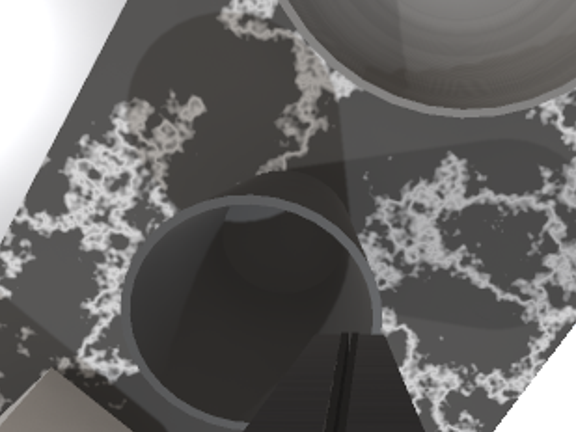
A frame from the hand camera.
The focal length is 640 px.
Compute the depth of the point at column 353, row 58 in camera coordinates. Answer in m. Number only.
0.225
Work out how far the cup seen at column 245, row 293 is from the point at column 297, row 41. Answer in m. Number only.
0.107
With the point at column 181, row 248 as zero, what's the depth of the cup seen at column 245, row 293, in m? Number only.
0.039
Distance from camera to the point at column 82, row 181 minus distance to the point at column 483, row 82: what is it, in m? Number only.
0.058
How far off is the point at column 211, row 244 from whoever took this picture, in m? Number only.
0.271
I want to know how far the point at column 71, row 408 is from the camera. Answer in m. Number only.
0.308
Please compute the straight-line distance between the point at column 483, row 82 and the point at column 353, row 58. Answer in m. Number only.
0.050
